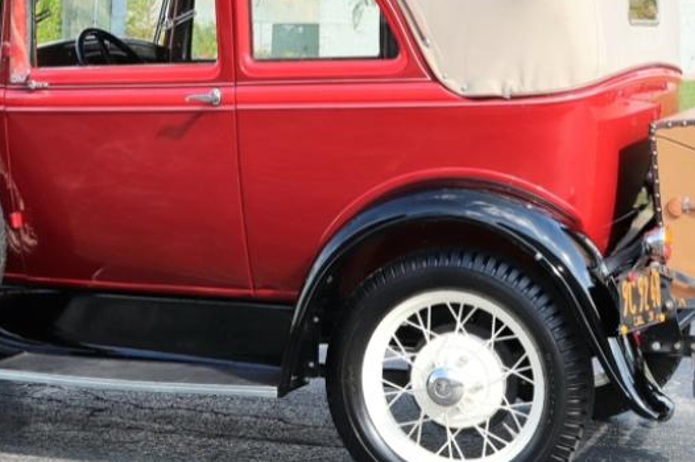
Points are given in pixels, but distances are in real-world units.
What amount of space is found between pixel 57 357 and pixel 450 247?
1.51m

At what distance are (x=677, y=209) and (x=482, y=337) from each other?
2.43 feet

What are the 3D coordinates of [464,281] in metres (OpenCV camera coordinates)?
(0.37, 0.16, 4.67)

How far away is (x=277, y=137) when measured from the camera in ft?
16.3

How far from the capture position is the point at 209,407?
6.11 metres

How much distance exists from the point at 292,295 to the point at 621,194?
1178mm

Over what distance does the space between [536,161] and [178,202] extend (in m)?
1.27

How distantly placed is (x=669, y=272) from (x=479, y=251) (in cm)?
60

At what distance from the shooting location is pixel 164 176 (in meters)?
5.14

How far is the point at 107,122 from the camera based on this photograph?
5.19 meters

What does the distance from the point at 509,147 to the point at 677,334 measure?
836 millimetres

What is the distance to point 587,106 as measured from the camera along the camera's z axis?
187 inches

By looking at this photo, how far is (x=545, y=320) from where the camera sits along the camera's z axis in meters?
4.59

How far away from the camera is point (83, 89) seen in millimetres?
5275

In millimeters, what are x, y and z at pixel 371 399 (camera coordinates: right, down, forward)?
(76, 552, 4835)

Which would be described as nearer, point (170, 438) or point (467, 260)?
point (467, 260)

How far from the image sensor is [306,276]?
16.4ft

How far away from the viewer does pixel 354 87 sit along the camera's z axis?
4898 mm

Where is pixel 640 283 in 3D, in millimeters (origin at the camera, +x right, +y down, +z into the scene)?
(912, 161, 4668)
